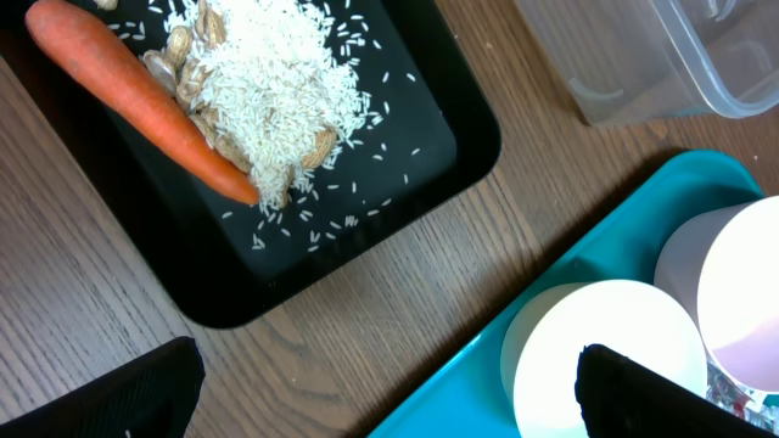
Q1. Current distance from fingertips to the carrot seen at x=74, y=38?
A1. about 207 mm

Q2. Current distance from fingertips to the black tray seen at x=225, y=280?
A2. about 161 mm

